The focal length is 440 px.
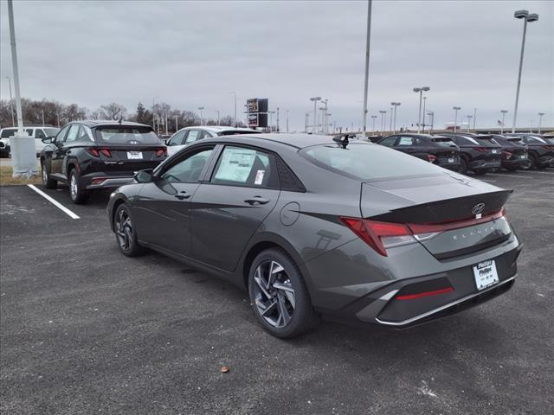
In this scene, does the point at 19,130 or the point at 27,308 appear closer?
the point at 27,308

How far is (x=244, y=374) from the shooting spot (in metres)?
2.88

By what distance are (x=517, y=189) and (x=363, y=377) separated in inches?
477

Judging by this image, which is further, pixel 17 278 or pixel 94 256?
pixel 94 256

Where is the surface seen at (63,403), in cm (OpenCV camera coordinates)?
(-124, 114, 257)

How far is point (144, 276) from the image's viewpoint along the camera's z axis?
4.82 meters

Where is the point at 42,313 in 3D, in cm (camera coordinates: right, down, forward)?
(-204, 92, 386)

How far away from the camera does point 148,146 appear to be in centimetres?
898

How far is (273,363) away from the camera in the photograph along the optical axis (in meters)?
3.02

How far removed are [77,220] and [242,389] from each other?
615 cm

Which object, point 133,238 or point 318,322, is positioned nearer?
point 318,322

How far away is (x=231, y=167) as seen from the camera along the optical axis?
3.95 m

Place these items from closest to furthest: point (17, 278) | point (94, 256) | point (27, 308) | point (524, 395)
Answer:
point (524, 395) < point (27, 308) < point (17, 278) < point (94, 256)

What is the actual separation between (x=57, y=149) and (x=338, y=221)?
8999mm

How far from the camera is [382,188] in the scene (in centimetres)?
297

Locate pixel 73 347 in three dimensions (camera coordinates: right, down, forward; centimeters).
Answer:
(-149, 102, 325)

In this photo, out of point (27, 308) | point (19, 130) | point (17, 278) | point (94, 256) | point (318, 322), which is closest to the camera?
point (318, 322)

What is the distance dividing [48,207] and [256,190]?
274 inches

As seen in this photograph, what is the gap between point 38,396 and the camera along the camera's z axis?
8.68ft

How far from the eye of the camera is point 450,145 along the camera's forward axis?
1481 centimetres

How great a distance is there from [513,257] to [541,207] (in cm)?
746

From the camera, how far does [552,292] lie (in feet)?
14.2

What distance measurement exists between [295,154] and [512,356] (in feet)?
7.00
